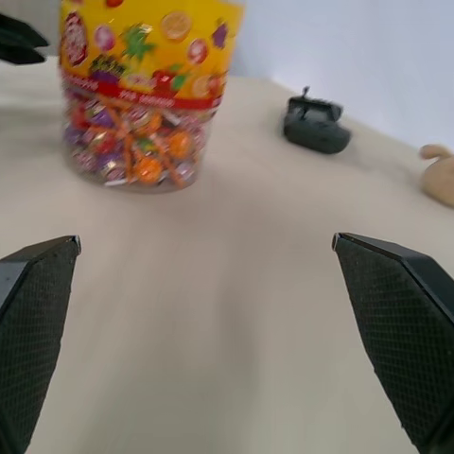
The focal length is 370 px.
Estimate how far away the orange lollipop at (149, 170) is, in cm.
31.5
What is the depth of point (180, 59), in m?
0.275
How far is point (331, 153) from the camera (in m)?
0.550
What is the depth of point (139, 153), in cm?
32.0
